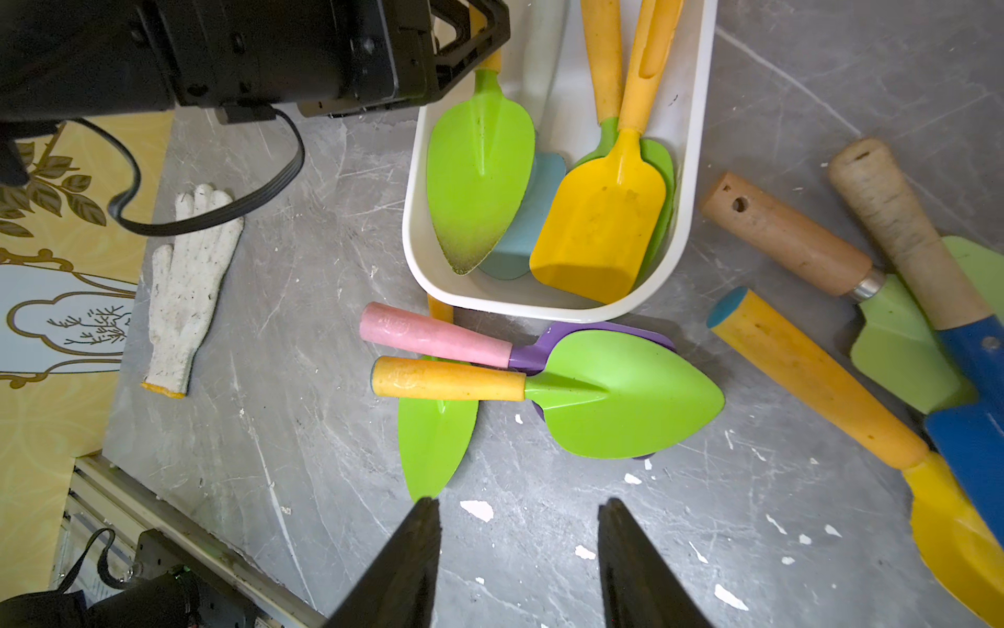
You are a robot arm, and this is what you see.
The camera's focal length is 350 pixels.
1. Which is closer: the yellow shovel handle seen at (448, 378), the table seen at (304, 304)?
yellow shovel handle
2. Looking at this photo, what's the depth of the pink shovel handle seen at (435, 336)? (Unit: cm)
23.3
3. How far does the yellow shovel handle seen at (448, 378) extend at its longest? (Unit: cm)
9.9
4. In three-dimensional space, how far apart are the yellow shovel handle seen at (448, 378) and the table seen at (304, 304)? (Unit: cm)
20.2
